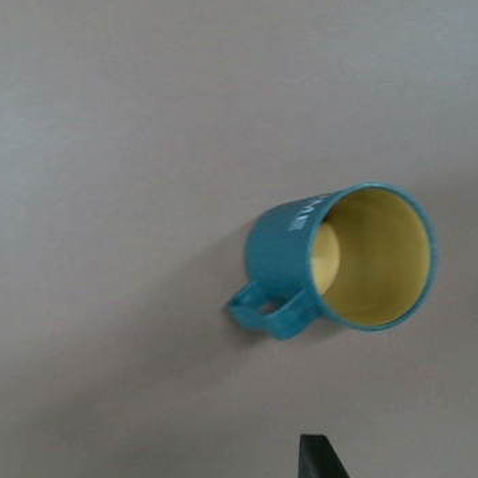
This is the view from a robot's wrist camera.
Which way and how far, on each of its three axes, should the hand travel to reach the cup at (x=345, y=258) in m?
=> right 0.125, up 0.035 and forward 0.203
Compared with the jaws, is the handle at (x=297, y=312) on the left or the right?
=> right
How far ahead along the tool axis is the handle at (x=297, y=312) from the TCP in m? Number only.
=> 0.131
